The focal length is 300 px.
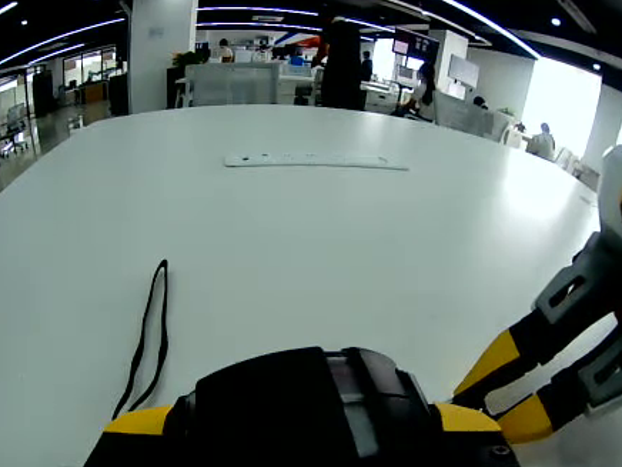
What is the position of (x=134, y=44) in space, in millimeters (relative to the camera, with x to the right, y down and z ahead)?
(-2945, -3333, 3734)

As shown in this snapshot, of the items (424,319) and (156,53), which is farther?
(156,53)

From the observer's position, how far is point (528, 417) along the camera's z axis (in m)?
0.10

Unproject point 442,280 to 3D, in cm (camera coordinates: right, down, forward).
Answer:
(11.4, 3.8, 24.0)

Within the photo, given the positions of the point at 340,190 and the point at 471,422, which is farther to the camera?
the point at 340,190

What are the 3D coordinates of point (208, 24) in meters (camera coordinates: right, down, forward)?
(-2.204, -4.676, 5.198)

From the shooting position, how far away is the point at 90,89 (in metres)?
4.10

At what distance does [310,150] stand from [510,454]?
1.614 feet

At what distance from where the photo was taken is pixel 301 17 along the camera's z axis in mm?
5467

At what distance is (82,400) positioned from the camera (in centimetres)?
11.2

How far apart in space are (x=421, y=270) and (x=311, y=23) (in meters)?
7.06

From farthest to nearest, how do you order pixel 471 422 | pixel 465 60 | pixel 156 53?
pixel 156 53 > pixel 465 60 > pixel 471 422

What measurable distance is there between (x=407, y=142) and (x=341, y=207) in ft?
1.49

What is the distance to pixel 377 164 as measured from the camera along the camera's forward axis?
0.48 metres

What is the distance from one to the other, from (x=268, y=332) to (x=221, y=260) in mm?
80

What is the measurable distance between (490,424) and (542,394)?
0.06 m

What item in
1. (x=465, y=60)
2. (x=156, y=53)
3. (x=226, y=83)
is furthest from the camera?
(x=156, y=53)

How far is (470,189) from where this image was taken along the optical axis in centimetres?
46.9

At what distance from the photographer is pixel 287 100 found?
287.2 centimetres

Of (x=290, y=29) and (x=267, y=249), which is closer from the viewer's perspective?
(x=267, y=249)

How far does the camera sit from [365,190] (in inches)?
14.91

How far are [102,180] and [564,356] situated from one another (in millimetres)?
571

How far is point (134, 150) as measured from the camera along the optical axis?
46.5 cm
